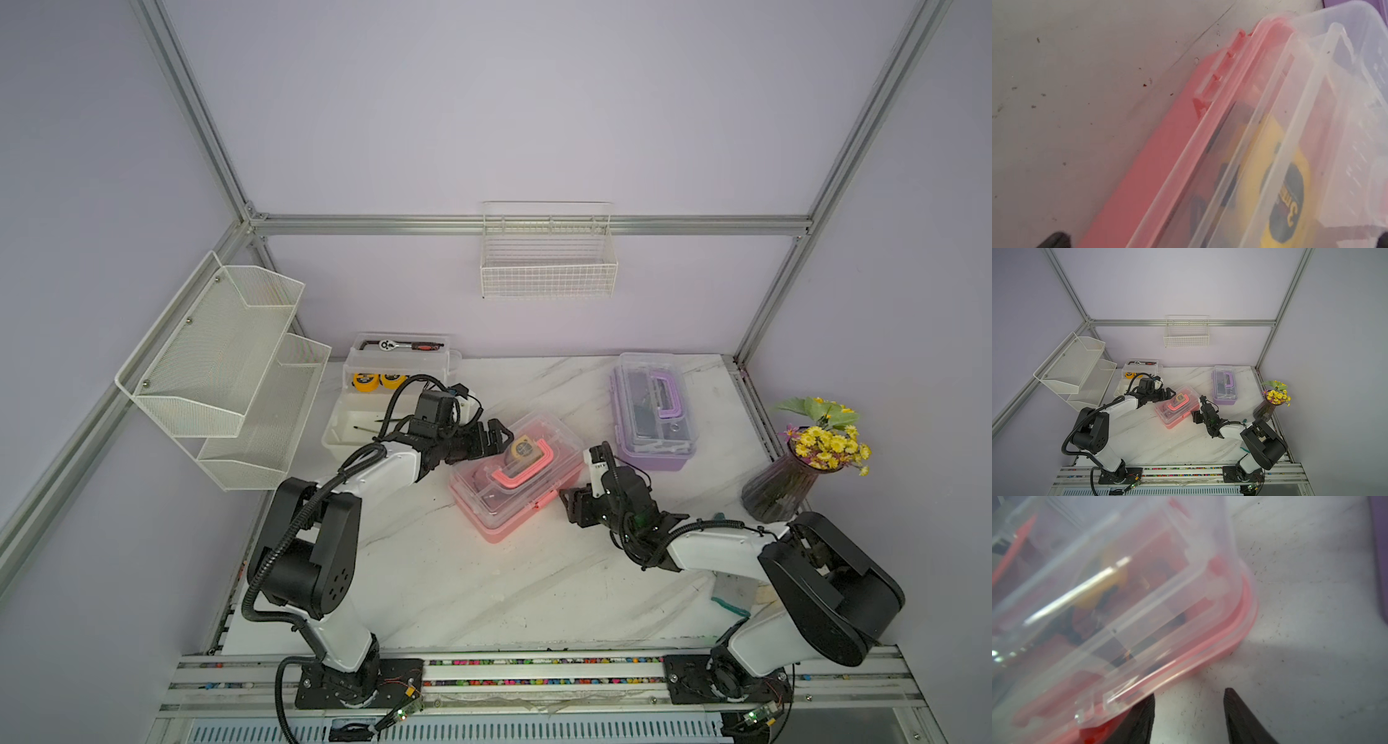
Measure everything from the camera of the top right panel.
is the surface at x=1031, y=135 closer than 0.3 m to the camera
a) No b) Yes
b
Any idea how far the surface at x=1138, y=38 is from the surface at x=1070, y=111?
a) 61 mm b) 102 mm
a
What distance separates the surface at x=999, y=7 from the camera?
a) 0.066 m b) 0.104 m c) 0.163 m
c
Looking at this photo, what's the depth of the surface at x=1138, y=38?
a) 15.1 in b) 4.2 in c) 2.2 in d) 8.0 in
d
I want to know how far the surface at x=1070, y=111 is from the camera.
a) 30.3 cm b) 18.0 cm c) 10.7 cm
b
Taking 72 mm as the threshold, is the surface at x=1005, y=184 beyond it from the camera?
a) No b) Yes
b
